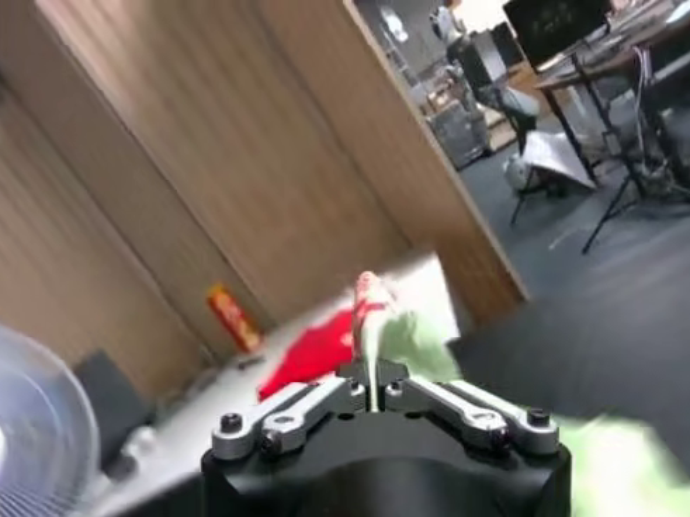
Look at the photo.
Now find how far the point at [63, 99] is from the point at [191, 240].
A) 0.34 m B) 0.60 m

B) 0.60 m

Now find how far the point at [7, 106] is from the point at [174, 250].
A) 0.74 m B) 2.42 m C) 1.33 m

A) 0.74 m

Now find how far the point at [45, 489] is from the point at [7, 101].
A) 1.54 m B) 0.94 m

A) 1.54 m

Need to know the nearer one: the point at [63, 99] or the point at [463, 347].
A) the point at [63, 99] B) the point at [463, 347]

B) the point at [463, 347]

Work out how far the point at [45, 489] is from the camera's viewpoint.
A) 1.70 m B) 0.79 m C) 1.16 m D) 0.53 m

D) 0.53 m

